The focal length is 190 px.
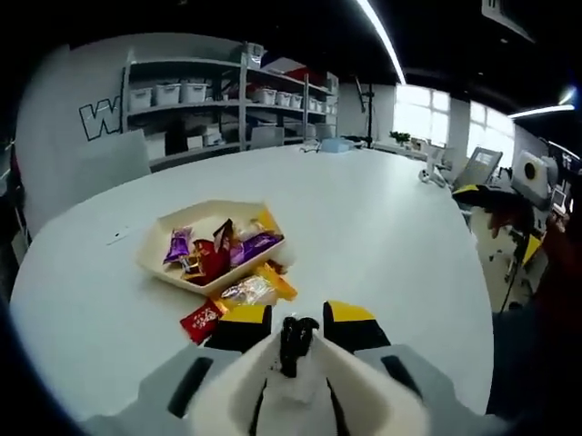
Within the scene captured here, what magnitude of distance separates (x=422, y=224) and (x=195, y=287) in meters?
0.399

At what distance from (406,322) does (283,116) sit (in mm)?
3799

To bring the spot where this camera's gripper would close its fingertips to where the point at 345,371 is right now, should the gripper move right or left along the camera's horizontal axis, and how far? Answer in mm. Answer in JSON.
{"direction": "right", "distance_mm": 20}

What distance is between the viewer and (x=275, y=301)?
16.9cm

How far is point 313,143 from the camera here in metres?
1.491

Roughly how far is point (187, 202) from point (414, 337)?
489mm

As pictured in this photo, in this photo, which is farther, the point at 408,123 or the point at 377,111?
the point at 377,111

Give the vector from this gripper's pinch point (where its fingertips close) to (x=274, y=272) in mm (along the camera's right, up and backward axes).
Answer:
(-19, -5, -66)

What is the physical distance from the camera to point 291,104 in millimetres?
2715

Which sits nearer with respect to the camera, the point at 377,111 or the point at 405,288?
the point at 405,288

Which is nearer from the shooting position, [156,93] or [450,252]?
[450,252]

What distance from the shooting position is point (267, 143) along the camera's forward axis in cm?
234.8

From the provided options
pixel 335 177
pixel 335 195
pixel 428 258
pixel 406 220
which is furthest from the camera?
pixel 335 177

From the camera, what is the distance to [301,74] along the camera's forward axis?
11.021ft

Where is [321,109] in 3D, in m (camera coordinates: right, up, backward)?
(0.544, 2.285, -3.527)

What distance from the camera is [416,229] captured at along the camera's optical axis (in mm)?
317

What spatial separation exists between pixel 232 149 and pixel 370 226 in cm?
286.7

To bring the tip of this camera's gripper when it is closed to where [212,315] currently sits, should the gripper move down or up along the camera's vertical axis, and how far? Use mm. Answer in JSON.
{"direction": "down", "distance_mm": 36}

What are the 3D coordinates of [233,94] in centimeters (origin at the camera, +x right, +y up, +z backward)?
(-94.1, 188.3, -237.0)

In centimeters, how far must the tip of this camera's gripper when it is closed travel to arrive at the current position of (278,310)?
6.3

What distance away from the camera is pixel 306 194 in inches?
17.98

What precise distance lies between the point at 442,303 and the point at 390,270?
0.086 meters

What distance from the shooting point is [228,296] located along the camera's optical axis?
16.0 cm

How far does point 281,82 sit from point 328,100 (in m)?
1.855

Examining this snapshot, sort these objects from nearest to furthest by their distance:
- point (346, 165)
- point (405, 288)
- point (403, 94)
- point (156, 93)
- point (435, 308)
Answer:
point (435, 308) → point (405, 288) → point (346, 165) → point (156, 93) → point (403, 94)

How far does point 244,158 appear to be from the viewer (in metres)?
0.930

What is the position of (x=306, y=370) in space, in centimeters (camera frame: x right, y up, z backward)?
(0.9, -12.0, -11.8)
